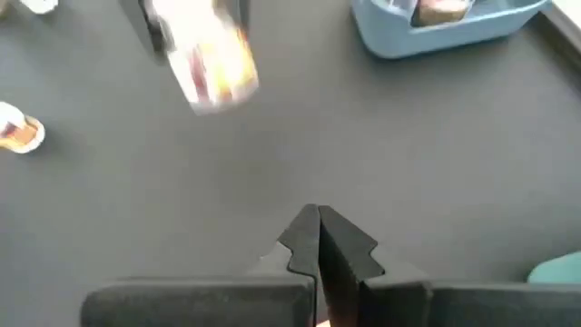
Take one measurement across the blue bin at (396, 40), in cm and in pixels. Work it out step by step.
Real size ≈ 17.1 cm
Edge pixels: (359, 29), (517, 29)
Size in the image = 517 - 359 = 158 px
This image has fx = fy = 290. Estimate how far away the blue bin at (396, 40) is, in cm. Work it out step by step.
Distance = focal length * real size / size in the image = 290 * 17.1 / 158 = 31.4 cm
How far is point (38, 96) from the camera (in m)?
0.35
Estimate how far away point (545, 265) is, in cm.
22.7
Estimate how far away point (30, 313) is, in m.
0.26
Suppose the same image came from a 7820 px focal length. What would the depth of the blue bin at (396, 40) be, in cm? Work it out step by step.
Distance = focal length * real size / size in the image = 7820 * 17.1 / 158 = 846.3 cm
